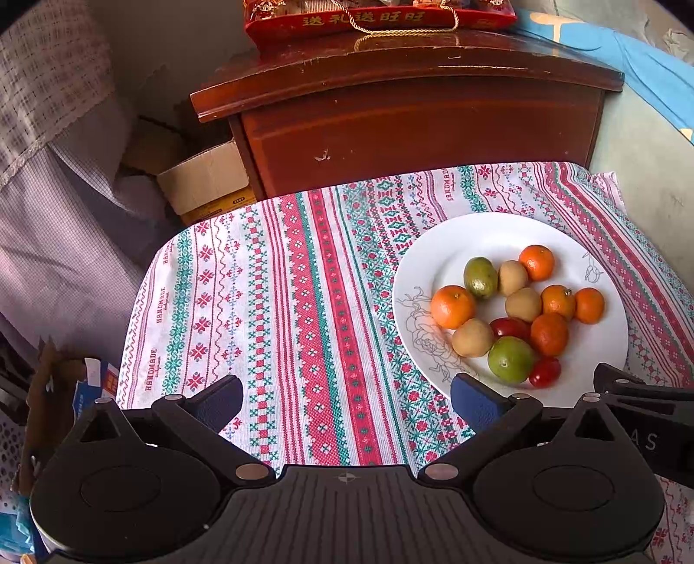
true distance point (437, 169) to the striped cloth at (278, 304) = 0.215 m
distance from camera to the striped cloth at (278, 304) = 0.276 m
camera-nearest of point (206, 345) and point (345, 80) = point (345, 80)
point (590, 184) z distance from camera = 0.319 m
lens-to-point (307, 234) distance = 0.315 m
point (437, 169) camera distance = 0.315 m
point (338, 140) distance from viewpoint = 0.275 m
